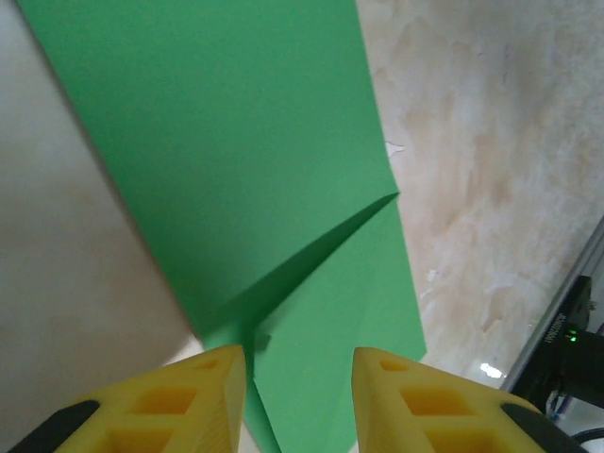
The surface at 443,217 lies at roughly 18.4 centimeters from the camera.
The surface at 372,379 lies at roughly 7.3 centimeters from the camera.
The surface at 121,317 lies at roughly 9.0 centimeters from the camera.
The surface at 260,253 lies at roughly 11.4 centimeters from the camera.
